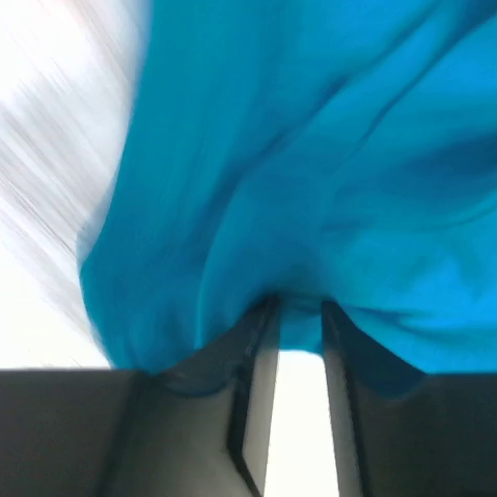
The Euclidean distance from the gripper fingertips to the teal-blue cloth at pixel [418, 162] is 6.5 cm.
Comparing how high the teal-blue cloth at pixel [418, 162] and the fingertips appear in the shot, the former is higher.
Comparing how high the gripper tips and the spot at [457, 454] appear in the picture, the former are higher.
